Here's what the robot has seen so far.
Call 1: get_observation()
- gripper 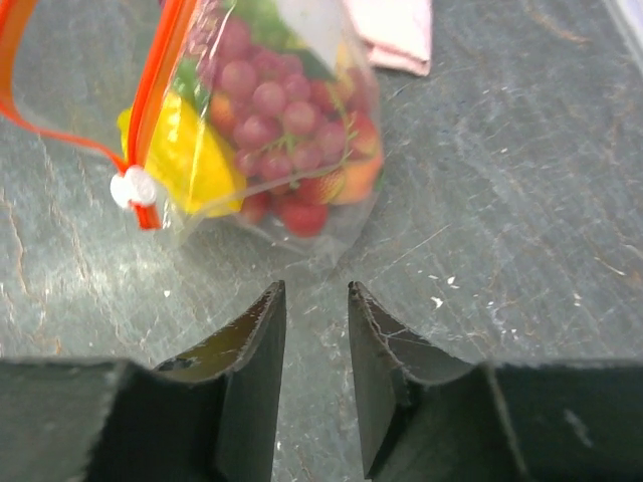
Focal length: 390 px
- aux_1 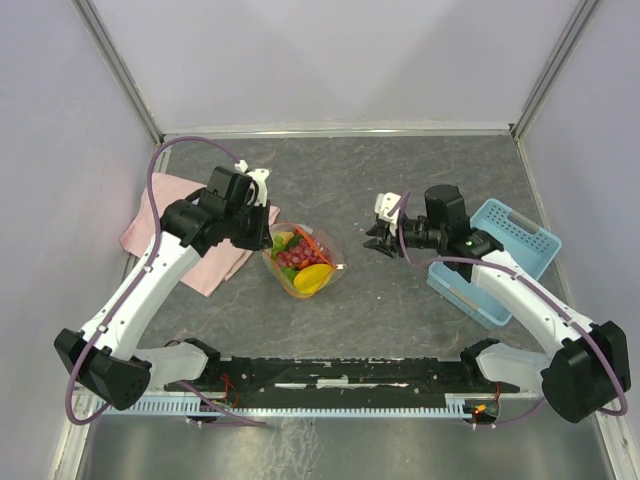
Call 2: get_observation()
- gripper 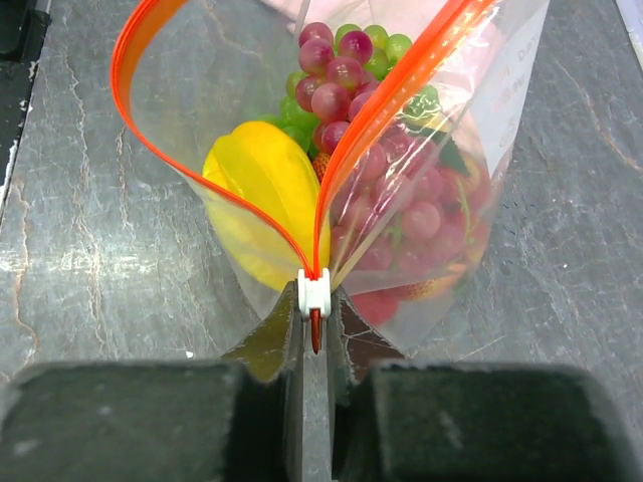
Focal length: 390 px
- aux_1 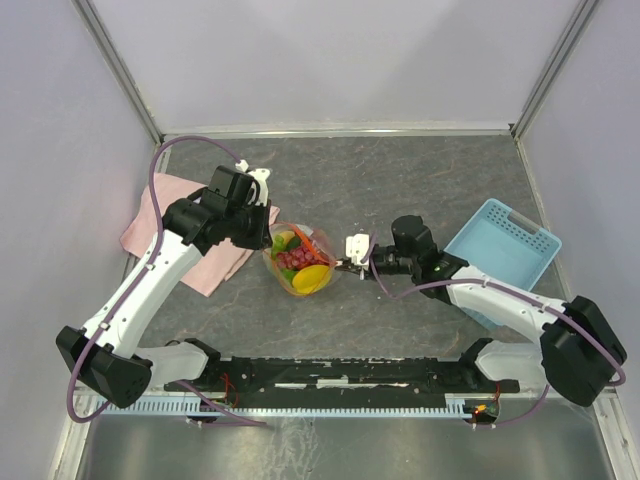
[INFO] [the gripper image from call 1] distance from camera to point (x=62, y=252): 12.4 inches
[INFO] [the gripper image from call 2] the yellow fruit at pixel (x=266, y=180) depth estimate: 6.7 inches
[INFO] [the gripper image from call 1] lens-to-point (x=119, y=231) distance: 12.8 inches
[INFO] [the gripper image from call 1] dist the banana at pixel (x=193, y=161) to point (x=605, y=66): 19.9 inches
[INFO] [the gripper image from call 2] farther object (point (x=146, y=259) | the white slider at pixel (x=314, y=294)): Point (x=146, y=259)
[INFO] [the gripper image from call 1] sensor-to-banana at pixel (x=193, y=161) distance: 9.1 inches
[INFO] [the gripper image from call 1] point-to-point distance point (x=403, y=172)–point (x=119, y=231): 10.3 inches
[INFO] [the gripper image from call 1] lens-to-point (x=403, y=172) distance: 15.1 inches
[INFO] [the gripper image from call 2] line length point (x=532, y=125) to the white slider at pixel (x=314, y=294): 16.7 inches
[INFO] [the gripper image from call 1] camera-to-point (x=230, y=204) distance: 9.7 inches
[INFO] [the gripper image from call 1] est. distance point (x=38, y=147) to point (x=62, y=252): 3.9 inches
